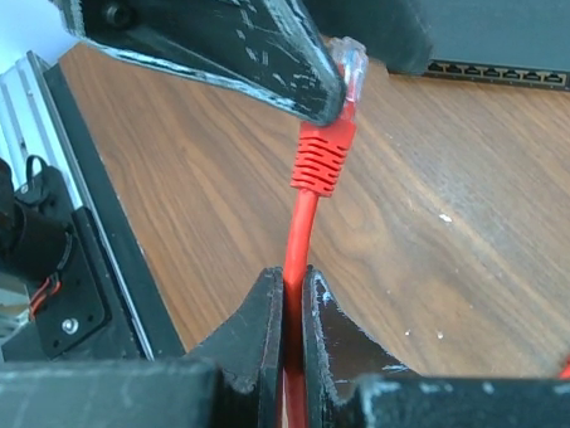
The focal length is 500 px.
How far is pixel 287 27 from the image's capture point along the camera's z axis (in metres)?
0.12

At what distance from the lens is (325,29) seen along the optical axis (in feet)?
0.52

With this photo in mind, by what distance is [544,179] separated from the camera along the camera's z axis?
344mm

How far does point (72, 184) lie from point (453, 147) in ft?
1.23

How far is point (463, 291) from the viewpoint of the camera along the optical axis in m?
0.34

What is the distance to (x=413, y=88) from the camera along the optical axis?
41.0cm

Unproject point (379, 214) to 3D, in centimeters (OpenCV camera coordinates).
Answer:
(7.3, 0.1, 38.1)

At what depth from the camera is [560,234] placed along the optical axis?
32.7 cm

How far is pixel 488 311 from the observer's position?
1.071 ft

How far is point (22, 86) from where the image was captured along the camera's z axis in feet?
2.02

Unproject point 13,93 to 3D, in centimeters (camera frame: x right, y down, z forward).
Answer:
(-33.6, -14.9, 61.8)

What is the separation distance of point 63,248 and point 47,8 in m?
0.32

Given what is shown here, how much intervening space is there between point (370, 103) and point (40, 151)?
1.219 ft

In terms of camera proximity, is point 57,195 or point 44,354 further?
point 57,195

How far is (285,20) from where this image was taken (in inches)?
4.54

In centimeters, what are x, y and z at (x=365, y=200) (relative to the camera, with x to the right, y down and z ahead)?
(6.4, -1.0, 39.0)

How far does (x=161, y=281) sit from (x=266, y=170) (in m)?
0.13

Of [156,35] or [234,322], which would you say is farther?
[156,35]

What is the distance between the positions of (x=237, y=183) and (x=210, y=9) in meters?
0.32

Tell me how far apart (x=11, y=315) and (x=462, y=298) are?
1.356 feet

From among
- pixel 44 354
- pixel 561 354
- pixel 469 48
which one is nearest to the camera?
pixel 561 354

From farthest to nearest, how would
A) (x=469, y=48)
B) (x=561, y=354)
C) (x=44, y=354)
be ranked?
(x=44, y=354) → (x=469, y=48) → (x=561, y=354)

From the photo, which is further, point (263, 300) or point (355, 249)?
point (355, 249)
